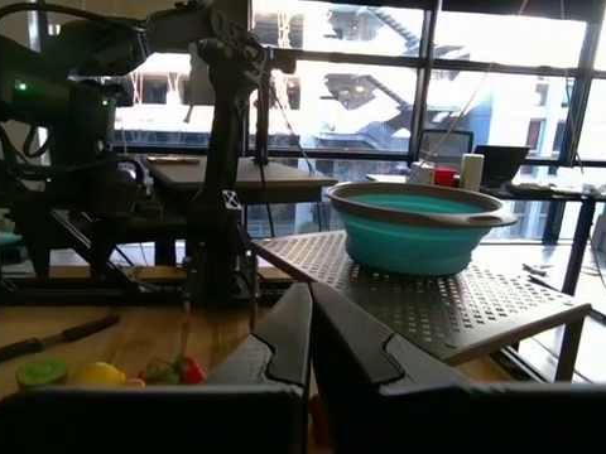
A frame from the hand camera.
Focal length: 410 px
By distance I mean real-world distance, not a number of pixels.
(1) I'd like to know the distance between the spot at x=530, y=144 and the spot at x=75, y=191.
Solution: 159.1 inches
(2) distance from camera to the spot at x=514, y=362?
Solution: 21.4 inches
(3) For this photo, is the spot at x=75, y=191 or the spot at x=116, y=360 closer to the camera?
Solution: the spot at x=75, y=191
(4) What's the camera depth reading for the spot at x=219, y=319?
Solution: 24.1 inches
